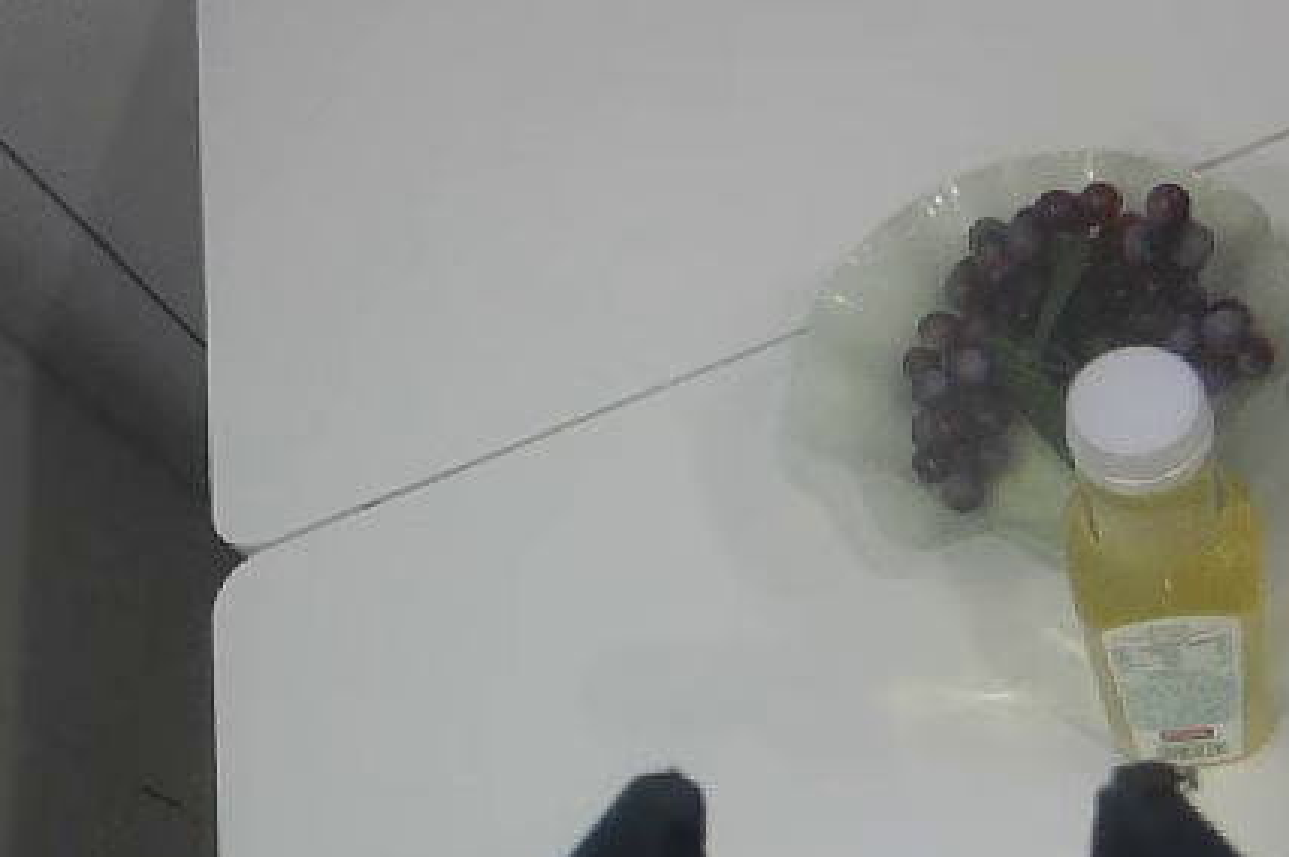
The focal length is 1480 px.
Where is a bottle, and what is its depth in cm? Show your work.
Location: (1160, 523)
Edges: (1066, 560), (1262, 552)
Apparent size = √((1262 − 1066)² + (560 − 552)²) = 196 px
Real size ≈ 6.0 cm
Distance = focal length × real size / apparent size = 1480 × 6.0 / 196 = 45.3 cm
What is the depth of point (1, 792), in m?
1.07
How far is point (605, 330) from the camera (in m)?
0.77
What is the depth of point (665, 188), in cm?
81.3
